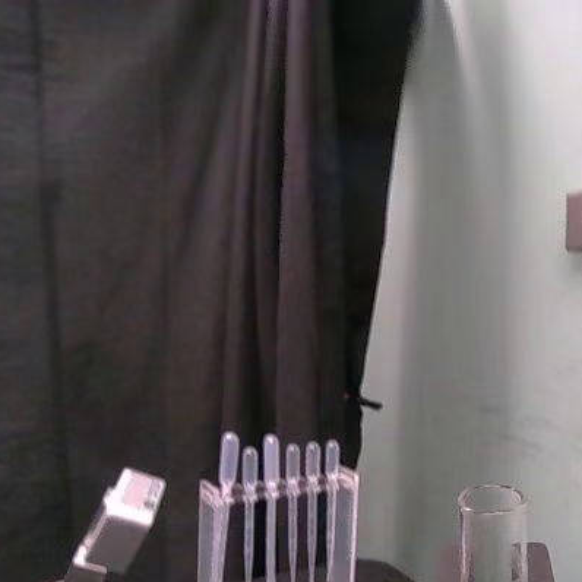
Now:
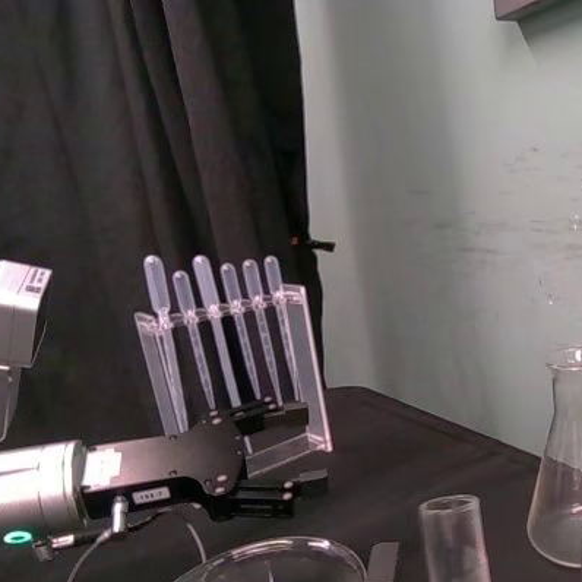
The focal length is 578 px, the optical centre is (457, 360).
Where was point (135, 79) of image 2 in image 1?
[241, 246]
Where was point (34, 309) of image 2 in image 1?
[147, 523]
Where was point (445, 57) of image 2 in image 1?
[514, 266]
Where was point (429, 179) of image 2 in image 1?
[482, 365]
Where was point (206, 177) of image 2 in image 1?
[283, 340]
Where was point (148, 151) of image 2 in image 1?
[236, 306]
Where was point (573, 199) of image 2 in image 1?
out of view
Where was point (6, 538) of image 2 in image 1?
out of view
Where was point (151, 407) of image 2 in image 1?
[173, 537]
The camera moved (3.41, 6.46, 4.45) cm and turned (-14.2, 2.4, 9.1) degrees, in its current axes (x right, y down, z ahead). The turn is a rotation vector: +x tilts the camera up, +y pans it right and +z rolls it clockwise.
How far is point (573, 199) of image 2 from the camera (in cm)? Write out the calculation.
Match in image 1: out of view, so can't triangulate
Depth by eye: about 83.9 cm
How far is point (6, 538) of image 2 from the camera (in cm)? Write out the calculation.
Match in image 1: out of view, so can't triangulate
Depth by eye: about 34.6 cm
